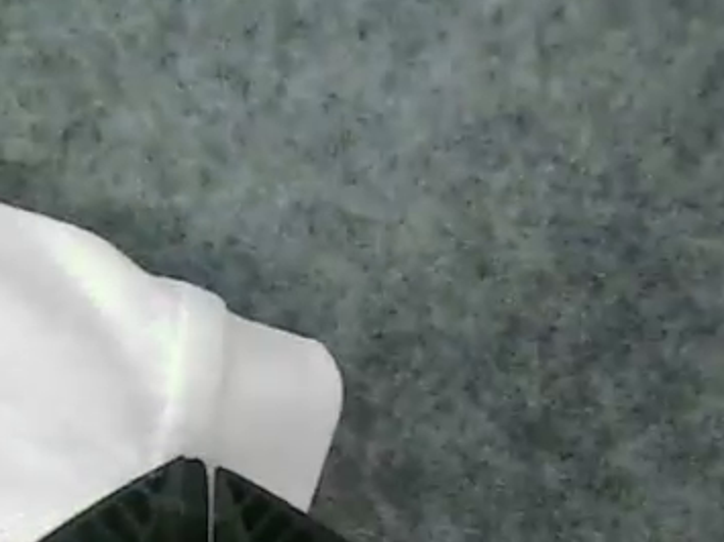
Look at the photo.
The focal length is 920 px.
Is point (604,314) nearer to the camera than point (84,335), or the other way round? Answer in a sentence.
Point (84,335) sits closer.
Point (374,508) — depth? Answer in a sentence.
It's about 5.9 inches away.
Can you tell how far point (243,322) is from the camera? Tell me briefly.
Estimated at 5.4 inches.
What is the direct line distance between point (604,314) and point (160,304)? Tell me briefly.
About 2.8 inches.
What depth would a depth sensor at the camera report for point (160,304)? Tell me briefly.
Approximately 5.2 inches.
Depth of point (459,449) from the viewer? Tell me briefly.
Estimated at 5.9 inches.
